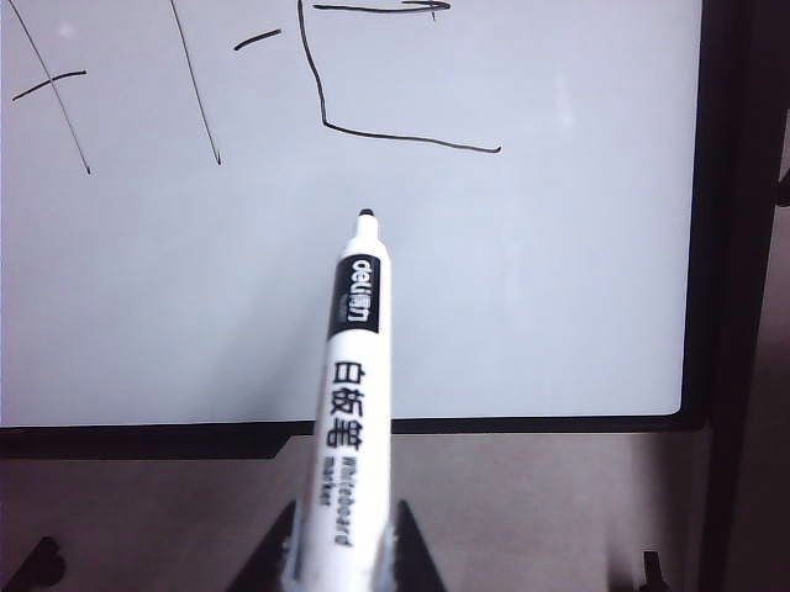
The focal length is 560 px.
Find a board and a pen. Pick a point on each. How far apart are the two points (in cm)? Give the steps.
Board: pixel (556, 273), depth: about 36.0 cm
Pen: pixel (348, 408), depth: about 10.4 cm
Gap across the image: about 11.4 cm
Depth gap = 36.0 - 10.4 = 25.6 cm
Straight-line distance = sqrt(gap across the image^2 + depth gap^2) = sqrt(11.4^2 + 25.6^2) = 28.0 cm
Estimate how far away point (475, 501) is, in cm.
118.2
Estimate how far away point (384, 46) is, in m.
0.300
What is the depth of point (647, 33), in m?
0.276
